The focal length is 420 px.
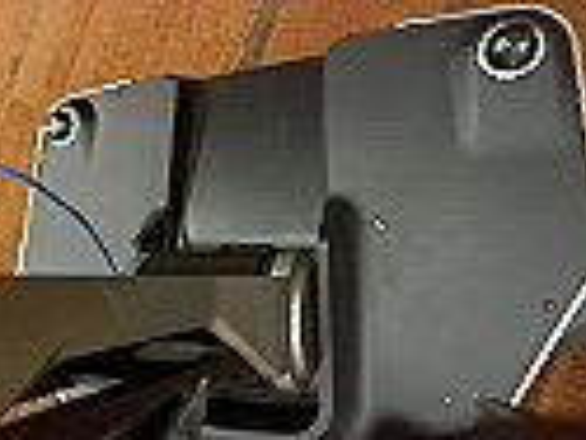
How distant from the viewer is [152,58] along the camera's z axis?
84.3 centimetres

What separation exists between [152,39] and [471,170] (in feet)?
2.335

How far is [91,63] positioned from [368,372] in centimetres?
85.7

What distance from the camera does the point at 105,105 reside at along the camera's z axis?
552 millimetres

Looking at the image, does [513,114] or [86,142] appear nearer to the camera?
[513,114]

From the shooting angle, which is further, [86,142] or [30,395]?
[86,142]

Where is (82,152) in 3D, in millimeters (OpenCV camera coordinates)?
(-279, -90, 546)

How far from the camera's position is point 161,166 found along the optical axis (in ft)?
1.650

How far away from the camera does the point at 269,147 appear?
19.62 inches

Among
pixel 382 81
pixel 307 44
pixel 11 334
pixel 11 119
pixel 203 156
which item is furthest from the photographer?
pixel 11 119

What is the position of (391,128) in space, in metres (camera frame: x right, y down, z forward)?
(0.096, -0.090, 0.421)

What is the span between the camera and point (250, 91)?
0.527 metres

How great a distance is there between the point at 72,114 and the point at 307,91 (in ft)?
1.033

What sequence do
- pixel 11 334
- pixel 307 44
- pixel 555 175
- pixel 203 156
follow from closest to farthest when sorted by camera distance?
1. pixel 11 334
2. pixel 555 175
3. pixel 203 156
4. pixel 307 44

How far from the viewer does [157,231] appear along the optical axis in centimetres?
48.3

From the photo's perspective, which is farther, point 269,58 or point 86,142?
point 269,58

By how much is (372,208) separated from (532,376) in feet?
0.623

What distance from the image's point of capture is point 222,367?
273 millimetres

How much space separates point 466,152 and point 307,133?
169mm

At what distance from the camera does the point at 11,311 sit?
0.141m

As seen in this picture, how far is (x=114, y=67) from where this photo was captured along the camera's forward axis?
871 millimetres

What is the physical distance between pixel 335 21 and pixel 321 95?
321mm

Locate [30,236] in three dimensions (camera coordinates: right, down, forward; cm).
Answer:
(-35.2, 2.2, 55.1)
